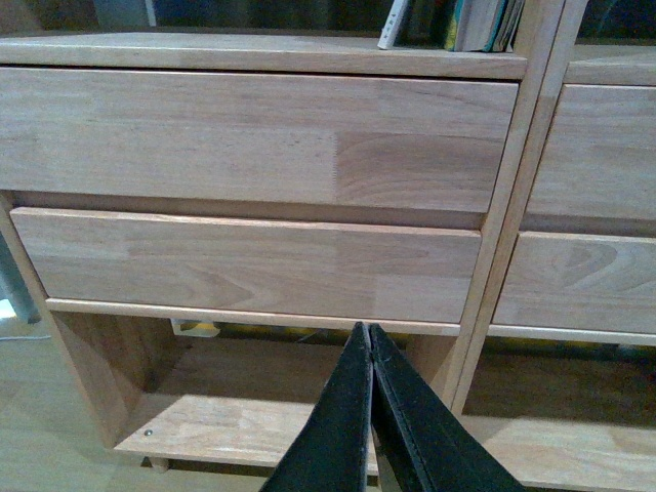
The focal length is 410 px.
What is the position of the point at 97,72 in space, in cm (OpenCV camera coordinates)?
(-21.7, -16.9, 38.3)

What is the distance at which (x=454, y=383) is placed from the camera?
577 millimetres

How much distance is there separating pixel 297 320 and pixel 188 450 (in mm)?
397

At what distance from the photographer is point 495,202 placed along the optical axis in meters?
0.42

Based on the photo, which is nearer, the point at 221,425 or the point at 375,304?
the point at 375,304

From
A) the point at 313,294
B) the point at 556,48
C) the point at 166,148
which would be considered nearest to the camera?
the point at 556,48

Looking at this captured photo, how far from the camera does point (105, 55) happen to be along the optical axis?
14.84 inches

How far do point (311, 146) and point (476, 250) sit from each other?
21.5cm

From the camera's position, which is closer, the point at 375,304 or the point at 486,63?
the point at 486,63

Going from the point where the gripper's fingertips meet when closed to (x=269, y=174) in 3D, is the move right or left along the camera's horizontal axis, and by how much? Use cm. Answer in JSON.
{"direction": "left", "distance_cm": 7.0}

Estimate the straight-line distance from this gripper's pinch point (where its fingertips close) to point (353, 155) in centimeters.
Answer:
32.6

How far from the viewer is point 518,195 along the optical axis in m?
0.42

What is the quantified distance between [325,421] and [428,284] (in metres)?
0.43

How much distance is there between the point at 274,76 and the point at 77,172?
9.62 inches

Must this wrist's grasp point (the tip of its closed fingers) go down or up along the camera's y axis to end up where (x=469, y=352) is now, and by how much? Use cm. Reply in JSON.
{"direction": "down", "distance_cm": 11.2}

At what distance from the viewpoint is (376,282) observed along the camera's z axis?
1.602 feet

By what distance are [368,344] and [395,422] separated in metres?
0.02

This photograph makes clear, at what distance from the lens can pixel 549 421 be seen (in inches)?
30.71

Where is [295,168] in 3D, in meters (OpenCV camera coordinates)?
(-0.033, -0.084, 0.418)

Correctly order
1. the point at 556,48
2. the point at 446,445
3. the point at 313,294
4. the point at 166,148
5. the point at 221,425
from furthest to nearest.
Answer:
the point at 221,425
the point at 313,294
the point at 166,148
the point at 556,48
the point at 446,445

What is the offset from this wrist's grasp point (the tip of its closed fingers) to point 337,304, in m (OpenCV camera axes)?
(0.004, 0.045, 0.410)

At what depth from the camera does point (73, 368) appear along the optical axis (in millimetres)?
613

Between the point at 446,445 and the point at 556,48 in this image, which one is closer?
the point at 446,445

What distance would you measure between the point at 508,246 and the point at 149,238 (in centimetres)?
41.1

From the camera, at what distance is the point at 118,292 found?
529mm

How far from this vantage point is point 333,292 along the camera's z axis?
0.50 meters

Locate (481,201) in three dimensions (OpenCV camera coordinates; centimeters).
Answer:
(16.0, -5.2, 42.4)
